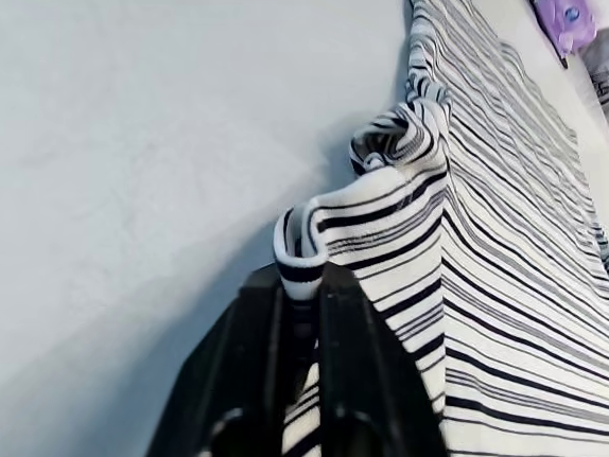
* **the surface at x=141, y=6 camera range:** 0.121 meters
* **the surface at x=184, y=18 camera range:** 0.130 meters
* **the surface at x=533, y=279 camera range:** 0.217 meters
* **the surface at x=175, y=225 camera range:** 0.097 meters
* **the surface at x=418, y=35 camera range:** 0.232 meters
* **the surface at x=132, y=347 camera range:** 0.080 meters
